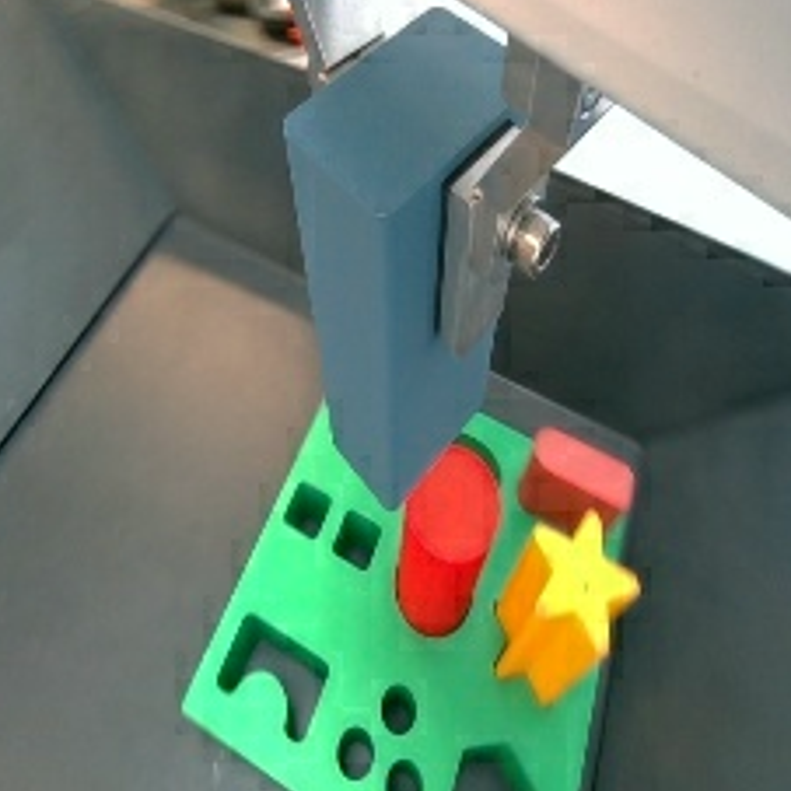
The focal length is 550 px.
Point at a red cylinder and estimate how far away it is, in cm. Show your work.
Location: (453, 516)
Endpoints: (413, 626), (474, 454)
Size in pixels = sqrt((474 - 413)**2 + (626 - 454)**2) = 182 px
Physical size ~ 10.2 cm
Depth = focal length * physical size / size in pixels = 550 * 10.2 / 182 = 30.8 cm
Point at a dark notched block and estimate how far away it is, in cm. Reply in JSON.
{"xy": [376, 152], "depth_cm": 11.6}
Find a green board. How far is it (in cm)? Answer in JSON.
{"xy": [341, 635], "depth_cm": 35.0}
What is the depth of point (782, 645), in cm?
32.0
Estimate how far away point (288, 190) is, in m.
0.50
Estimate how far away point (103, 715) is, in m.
0.37
